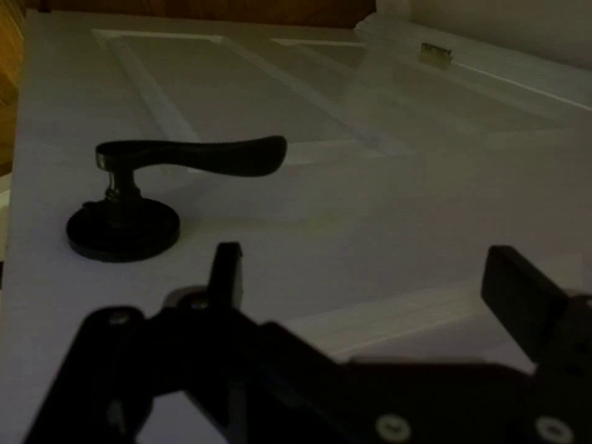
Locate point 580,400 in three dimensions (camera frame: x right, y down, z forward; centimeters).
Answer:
(4.7, 3.0, 7.6)

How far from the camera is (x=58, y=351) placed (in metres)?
0.217

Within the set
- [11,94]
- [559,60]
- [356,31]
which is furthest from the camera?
[356,31]

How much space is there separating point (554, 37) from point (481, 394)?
1004 millimetres

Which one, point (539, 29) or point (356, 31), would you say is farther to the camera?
point (356, 31)

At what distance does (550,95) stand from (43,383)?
2.917 feet

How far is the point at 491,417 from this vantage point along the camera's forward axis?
0.082 m

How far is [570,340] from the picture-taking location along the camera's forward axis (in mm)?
96

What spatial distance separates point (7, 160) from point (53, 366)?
3.480 feet

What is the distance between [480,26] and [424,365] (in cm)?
112.6

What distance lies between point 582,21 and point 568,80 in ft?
0.365

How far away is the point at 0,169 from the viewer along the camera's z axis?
1.071 meters

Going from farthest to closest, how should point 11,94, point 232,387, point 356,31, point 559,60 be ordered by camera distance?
point 356,31 → point 11,94 → point 559,60 → point 232,387

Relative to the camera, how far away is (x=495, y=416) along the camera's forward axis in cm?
8.3

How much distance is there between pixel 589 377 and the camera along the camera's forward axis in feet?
0.276

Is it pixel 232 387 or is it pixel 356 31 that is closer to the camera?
pixel 232 387

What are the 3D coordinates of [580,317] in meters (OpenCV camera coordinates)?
(0.068, 0.023, 0.111)

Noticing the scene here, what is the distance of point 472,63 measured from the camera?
967mm

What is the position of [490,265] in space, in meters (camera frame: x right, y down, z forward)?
(0.067, 0.015, 0.160)

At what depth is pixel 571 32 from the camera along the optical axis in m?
0.857

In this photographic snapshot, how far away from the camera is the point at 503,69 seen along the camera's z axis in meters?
0.919

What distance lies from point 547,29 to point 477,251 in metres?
0.767
